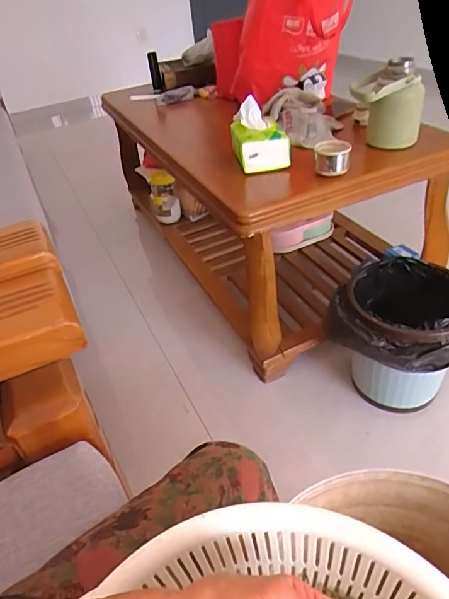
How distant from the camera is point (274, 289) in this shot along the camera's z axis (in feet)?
2.955

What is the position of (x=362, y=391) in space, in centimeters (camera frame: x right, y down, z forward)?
(29.8, 19.8, 95.2)

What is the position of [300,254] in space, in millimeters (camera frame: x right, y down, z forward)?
(229, -136, 1336)

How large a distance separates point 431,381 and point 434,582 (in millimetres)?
667

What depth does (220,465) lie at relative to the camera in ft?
1.375

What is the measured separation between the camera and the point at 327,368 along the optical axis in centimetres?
102.0

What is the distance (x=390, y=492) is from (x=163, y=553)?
0.982 ft

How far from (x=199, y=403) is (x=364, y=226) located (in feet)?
2.584

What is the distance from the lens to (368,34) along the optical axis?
156.2 centimetres

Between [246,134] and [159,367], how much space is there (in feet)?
1.879

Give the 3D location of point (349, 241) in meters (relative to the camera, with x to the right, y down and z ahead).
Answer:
(0.377, -0.174, 1.332)

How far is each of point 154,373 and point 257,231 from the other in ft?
1.523

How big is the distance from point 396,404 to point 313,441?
186 mm

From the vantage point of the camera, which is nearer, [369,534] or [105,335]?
[369,534]

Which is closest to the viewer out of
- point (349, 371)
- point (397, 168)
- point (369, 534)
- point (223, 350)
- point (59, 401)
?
point (369, 534)

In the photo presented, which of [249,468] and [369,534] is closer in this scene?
[369,534]

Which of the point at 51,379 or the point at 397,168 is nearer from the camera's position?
the point at 51,379

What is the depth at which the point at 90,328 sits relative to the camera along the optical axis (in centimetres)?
122.4

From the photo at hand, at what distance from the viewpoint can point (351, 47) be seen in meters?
1.566

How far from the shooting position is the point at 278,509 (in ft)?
0.960

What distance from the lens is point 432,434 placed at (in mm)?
894

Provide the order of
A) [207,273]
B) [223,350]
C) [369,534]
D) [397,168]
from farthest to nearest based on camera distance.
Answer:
[207,273] > [223,350] > [397,168] > [369,534]

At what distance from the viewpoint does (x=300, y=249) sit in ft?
4.336
